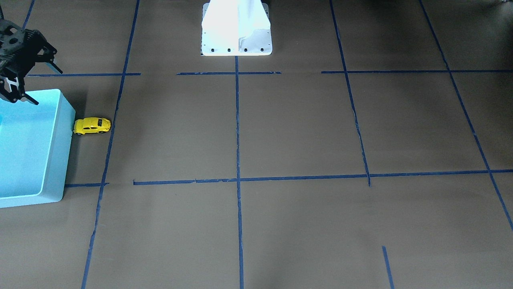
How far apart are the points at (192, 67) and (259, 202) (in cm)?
54.3
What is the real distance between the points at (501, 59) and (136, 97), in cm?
137.7
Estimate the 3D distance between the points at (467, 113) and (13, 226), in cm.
145.4
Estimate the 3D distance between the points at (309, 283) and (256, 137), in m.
0.45
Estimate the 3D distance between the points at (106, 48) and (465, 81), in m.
1.33
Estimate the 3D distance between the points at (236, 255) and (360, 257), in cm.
33.6
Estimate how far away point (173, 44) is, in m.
1.03
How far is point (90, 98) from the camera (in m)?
0.92
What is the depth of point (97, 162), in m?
0.84
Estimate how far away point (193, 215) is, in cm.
78.4
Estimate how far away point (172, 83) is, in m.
0.96
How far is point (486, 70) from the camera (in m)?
1.06
